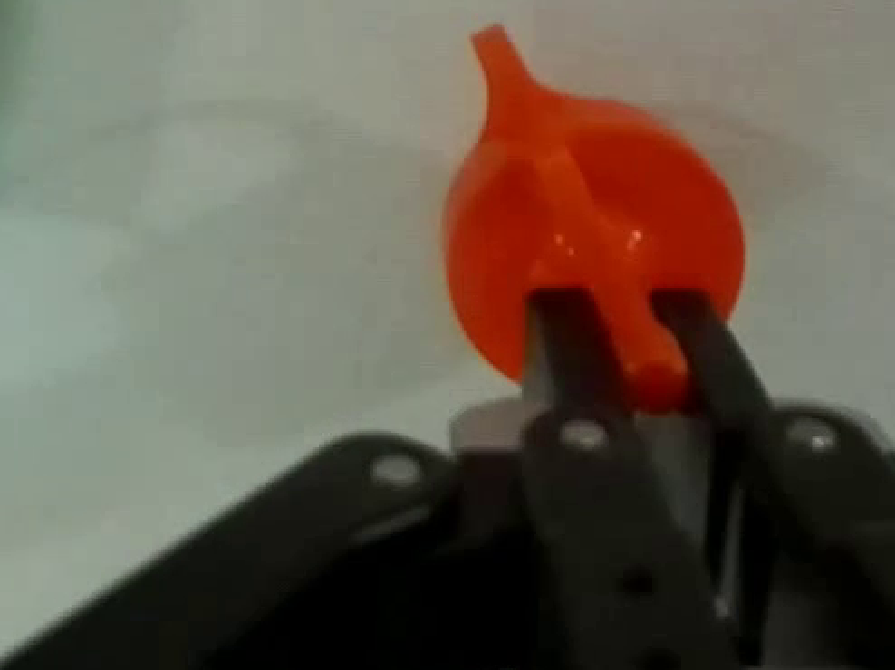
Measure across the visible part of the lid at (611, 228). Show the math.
True size ≈ 4.3 cm
Edges: (449, 189), (743, 260)
Size in pixels = sqrt((743 - 449)^2 + (260 - 189)^2) = 302 px
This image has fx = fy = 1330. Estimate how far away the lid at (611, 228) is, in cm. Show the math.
Depth = focal length * true size / size in pixels = 1330 * 4.3 / 302 = 18.9 cm
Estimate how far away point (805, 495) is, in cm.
11.8
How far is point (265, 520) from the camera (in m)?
0.113
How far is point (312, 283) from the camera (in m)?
0.212
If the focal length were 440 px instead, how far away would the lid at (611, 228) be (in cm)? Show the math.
Depth = focal length * true size / size in pixels = 440 * 4.3 / 302 = 6.3 cm
